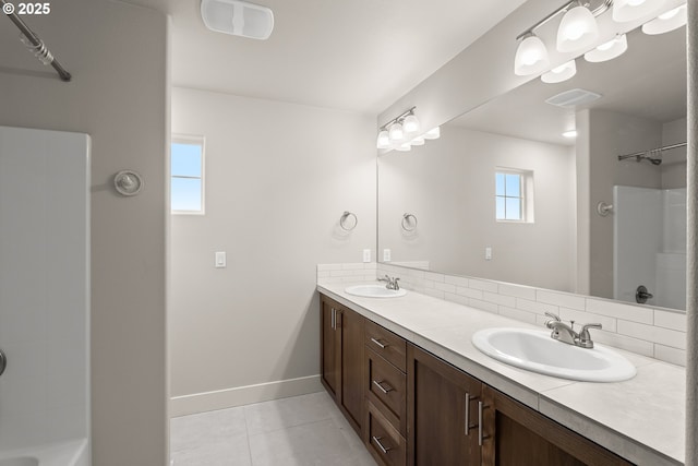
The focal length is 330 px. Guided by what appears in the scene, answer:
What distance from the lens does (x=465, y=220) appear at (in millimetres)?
2172

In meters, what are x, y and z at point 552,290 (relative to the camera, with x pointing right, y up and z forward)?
(0.97, -0.28, 1.57)

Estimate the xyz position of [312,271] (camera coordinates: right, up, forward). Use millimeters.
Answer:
(-323, -337, 2920)

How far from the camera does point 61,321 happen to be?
1511mm

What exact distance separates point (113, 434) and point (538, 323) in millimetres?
2164

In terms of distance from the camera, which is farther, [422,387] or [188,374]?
[188,374]

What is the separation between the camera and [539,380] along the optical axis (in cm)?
101

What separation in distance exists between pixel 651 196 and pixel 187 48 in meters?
2.54

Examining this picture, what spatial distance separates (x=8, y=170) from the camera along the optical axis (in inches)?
57.1

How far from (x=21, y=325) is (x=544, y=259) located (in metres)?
2.45

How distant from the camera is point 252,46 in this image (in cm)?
207

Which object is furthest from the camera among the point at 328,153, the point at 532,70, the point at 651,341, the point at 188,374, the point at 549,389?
the point at 328,153

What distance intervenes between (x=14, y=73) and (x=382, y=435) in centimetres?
253

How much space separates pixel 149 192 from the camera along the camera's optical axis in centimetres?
173

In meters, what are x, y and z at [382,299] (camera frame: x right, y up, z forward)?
(0.23, -0.46, 2.28)

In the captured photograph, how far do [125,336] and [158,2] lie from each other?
171 cm

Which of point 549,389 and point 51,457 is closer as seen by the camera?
point 549,389

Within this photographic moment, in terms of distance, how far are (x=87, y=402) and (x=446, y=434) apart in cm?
162

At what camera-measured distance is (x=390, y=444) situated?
172 cm

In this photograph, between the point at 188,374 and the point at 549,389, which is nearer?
the point at 549,389

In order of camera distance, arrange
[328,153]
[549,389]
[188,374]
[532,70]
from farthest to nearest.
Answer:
[328,153] → [188,374] → [532,70] → [549,389]

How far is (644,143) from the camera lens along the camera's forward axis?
126 cm

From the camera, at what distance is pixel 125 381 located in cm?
166
